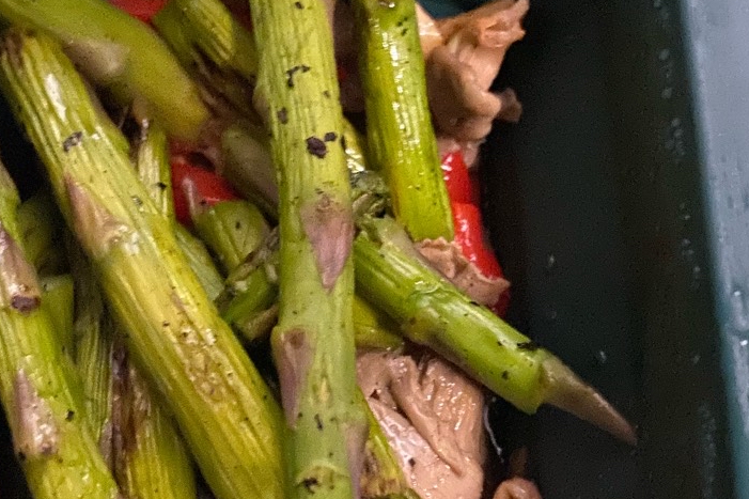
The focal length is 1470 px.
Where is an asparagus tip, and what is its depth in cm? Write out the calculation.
Position in the image: (583, 401)
Edges: (543, 368), (637, 443)
Apparent span = sqrt((637 - 543)**2 + (443 - 368)**2) = 120 px
Actual span ~ 1.7 cm
Distance from the camera = focal length * actual span / apparent span = 1470 * 1.7 / 120 = 20.8 cm
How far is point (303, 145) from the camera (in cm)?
19.9
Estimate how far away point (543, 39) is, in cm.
23.2
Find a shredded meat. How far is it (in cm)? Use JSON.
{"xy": [431, 431], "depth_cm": 21.4}
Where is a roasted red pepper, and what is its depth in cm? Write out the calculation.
Position in the image: (477, 246)
Edges: (457, 203), (505, 312)
Apparent span = sqrt((505 - 457)**2 + (312 - 203)**2) = 119 px
Actual span ~ 1.9 cm
Distance from the camera = focal length * actual span / apparent span = 1470 * 1.9 / 119 = 23.5 cm
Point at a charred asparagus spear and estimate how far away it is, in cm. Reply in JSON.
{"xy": [309, 284], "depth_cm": 19.1}
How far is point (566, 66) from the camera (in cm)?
22.6
